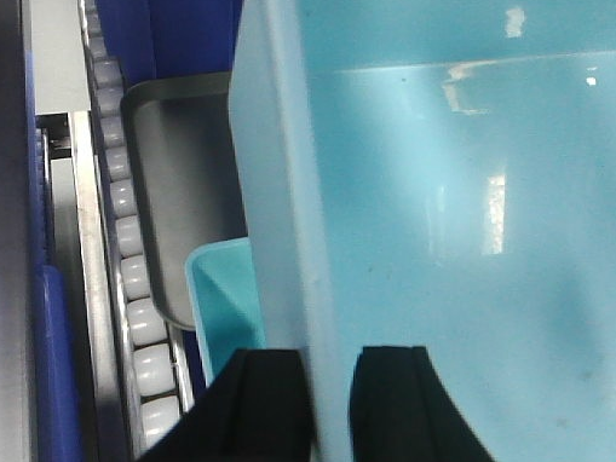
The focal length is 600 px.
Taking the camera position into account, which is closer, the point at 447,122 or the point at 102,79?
the point at 447,122

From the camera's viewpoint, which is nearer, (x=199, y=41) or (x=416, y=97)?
(x=416, y=97)

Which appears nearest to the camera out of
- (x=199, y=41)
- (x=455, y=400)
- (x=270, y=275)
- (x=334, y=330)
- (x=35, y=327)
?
(x=334, y=330)

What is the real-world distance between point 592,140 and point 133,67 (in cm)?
42.1

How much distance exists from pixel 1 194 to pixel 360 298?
1.007 ft

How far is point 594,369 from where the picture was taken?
0.683ft

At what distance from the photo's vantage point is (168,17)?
0.48 metres

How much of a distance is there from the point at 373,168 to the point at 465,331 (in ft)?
0.21

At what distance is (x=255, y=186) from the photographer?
0.546 ft

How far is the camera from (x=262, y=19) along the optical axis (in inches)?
4.77

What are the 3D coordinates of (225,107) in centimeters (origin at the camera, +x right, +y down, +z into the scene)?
(-7.4, -11.2, 54.0)

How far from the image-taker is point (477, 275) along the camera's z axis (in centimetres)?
21.0

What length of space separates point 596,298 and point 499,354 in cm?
4.3

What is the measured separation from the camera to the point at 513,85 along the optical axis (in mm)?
230

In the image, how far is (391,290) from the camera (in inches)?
8.12

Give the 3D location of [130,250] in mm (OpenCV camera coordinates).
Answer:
(-138, 15, 473)

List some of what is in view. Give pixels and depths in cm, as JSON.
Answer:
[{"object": "grey tray", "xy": [182, 183], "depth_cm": 49.8}]

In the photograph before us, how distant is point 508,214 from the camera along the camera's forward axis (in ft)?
0.71
